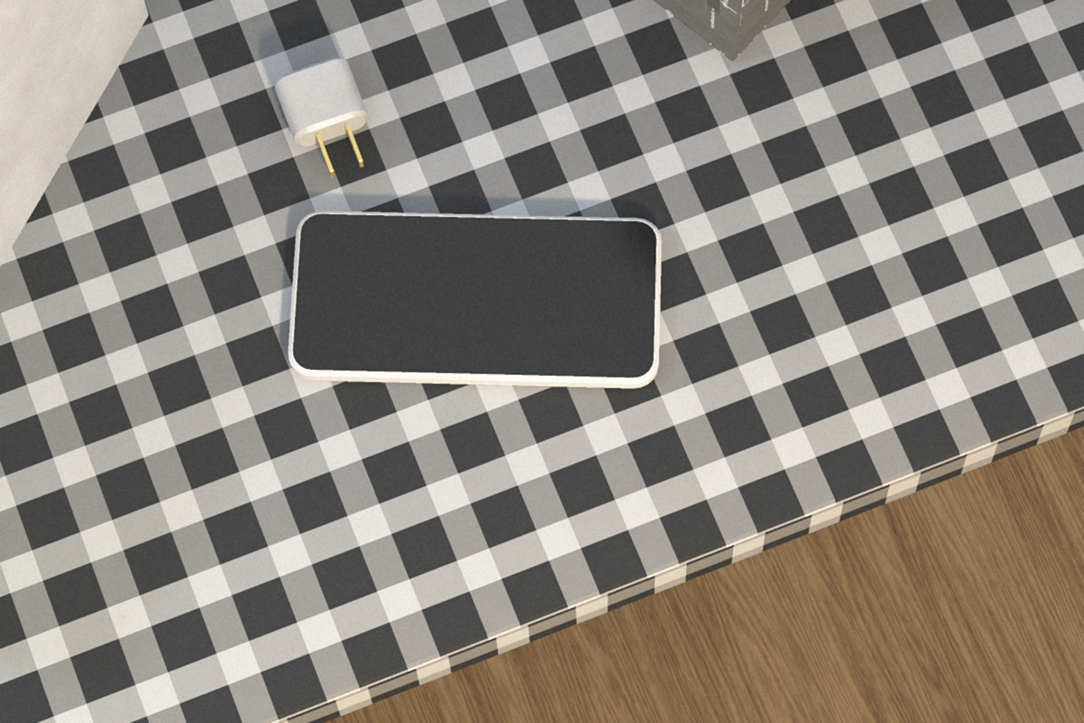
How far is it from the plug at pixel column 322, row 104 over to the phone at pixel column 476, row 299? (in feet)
around 0.3 feet
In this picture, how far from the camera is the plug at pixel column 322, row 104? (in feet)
around 4.3 feet
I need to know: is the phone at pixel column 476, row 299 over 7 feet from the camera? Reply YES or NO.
NO
